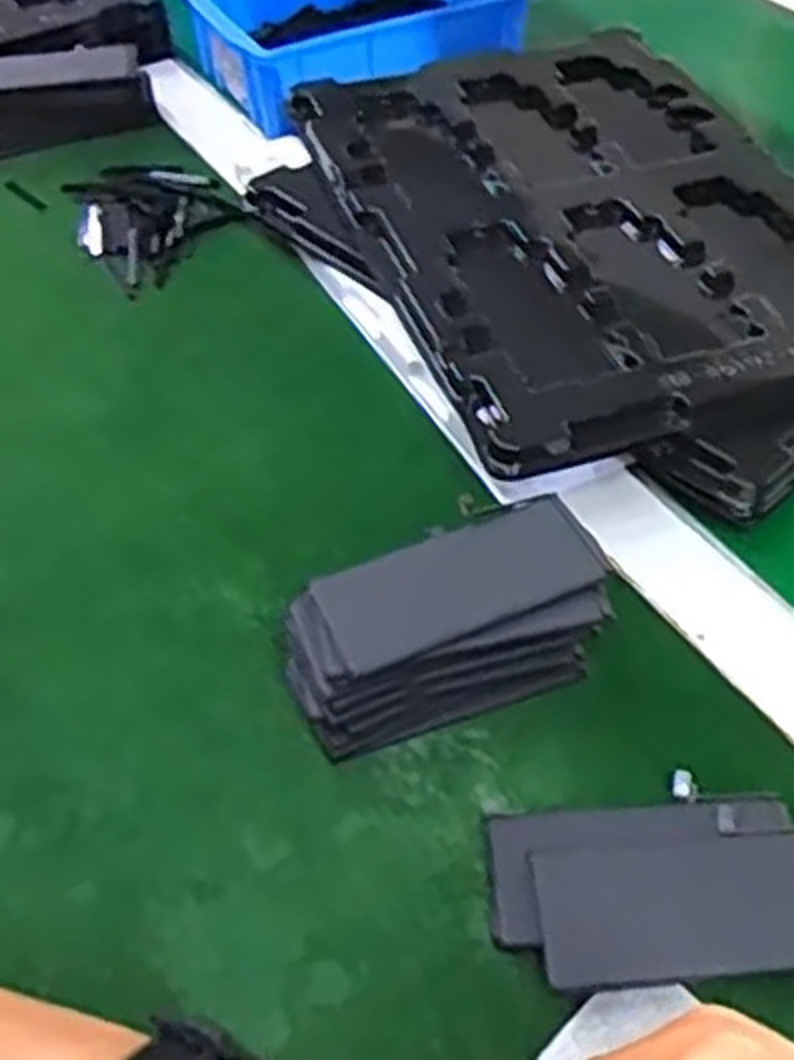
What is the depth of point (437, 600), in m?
0.40
